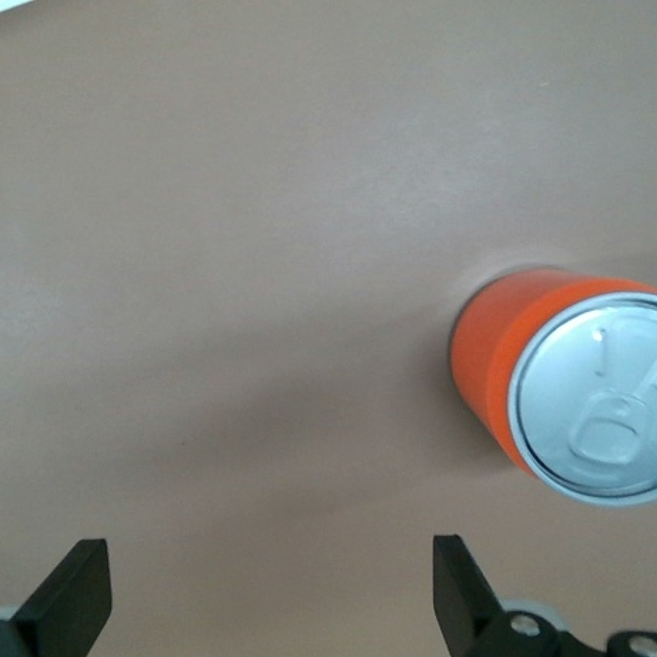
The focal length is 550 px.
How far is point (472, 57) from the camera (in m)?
0.56
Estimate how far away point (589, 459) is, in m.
0.42
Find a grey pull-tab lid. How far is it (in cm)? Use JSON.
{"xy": [623, 392], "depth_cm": 41.2}
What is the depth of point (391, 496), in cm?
65.7
